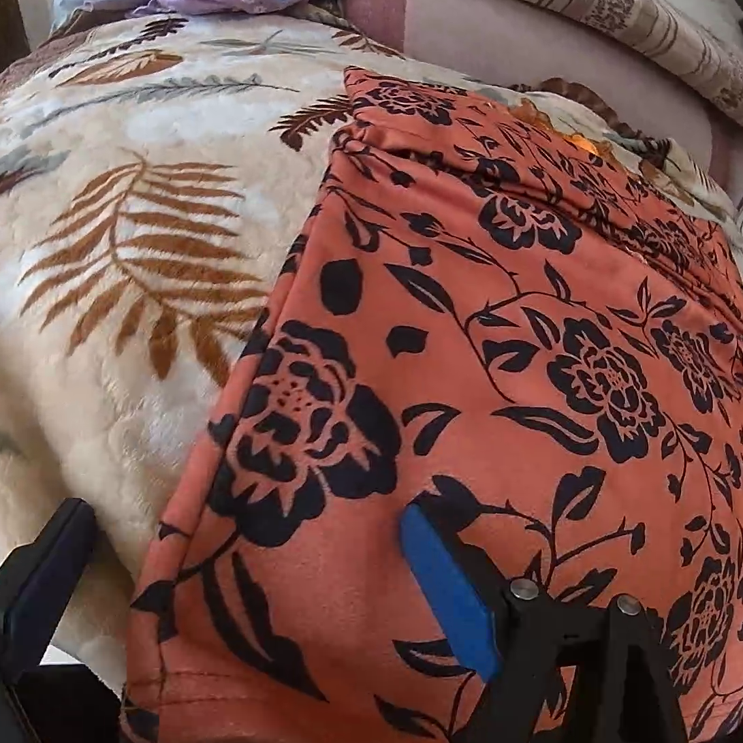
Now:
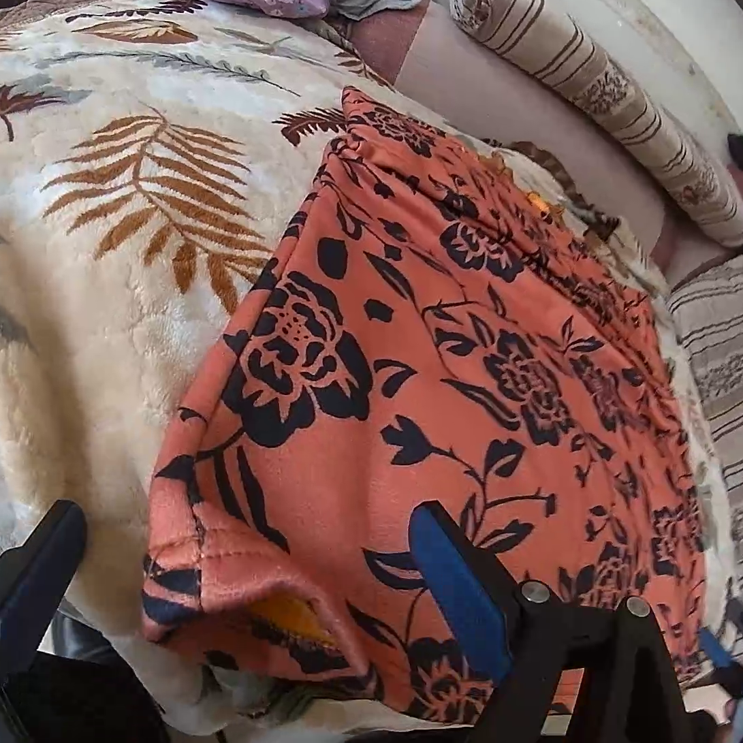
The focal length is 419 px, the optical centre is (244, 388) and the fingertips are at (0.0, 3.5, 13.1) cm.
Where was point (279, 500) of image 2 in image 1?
[287, 603]
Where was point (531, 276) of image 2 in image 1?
[592, 238]
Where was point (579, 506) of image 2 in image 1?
[673, 526]
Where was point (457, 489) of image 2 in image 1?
[516, 550]
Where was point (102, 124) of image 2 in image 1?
[80, 188]
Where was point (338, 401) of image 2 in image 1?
[354, 478]
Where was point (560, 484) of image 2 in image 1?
[649, 506]
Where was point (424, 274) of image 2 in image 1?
[464, 272]
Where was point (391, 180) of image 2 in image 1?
[408, 164]
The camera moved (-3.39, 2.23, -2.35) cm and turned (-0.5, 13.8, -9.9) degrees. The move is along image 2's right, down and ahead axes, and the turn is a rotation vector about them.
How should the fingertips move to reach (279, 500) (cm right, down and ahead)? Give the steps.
Match in image 1: (287, 603)
Lens distortion: noticeable, but triangulation still works here
Corrected for the turn = (287, 603) rotated by (0.5, -13.8, 9.9) degrees = (148, 597)
Parallax in x = 148 − 279 = -131 px
Pixels from centre = 148 − 244 = -96 px
Depth = (focal length × move right − pixels from centre × move ahead) / parallax = (419 × (-3.39) − (-96) × (-2.35)) / (-131) = (-1420.41 − 225.6) / (-131) = -1646.01 / (-131) = 12.6 cm
Right of the camera = (x − centre x) × depth / focal length = (279 − 244) × 12.6 / 419 = 1.1 cm
Down from the camera = (y − centre y) × depth / focal length = (500 − 388) × 12.6 / 419 = 3.4 cm
Offset = (right, down, depth) − fingertips = (1.1, 3.4, 12.6) − (0.0, 3.5, 13.1) = (1.1, -0.1, -0.5) cm
Between the fingers? yes
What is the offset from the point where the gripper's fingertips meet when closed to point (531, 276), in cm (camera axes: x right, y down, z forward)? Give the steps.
Match in image 1: (592, 238)
Lens distortion: too large to triangulate
Estimated depth ≈ 23.0 cm
Right of the camera ≈ 19.6 cm
Down from the camera ≈ -7.6 cm
Offset = (right, down, depth) − fingertips = (19.6, -7.6, 23.0) − (0.0, 3.5, 13.1) = (19.6, -11.1, 9.9) cm
Between the fingers? no
